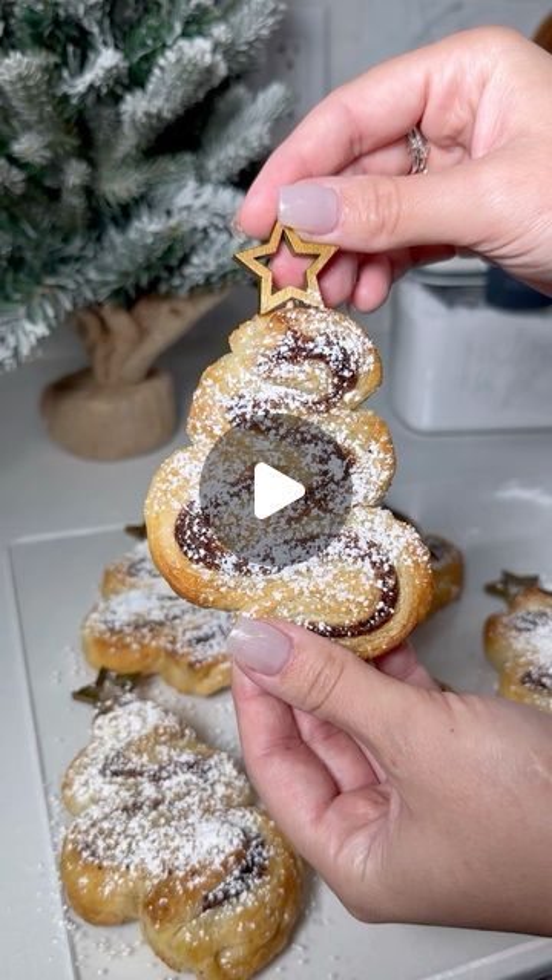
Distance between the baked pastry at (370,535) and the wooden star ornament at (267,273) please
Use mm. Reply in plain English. The real-world distance between the baked pastry at (370,535) and the wooden star ornament at (267,273) is approximately 87 mm.
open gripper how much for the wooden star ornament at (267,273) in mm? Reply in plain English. The width of the wooden star ornament at (267,273) is 27 mm.
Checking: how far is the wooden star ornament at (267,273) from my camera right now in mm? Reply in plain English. The wooden star ornament at (267,273) is at a depth of 495 mm.
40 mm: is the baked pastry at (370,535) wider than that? yes
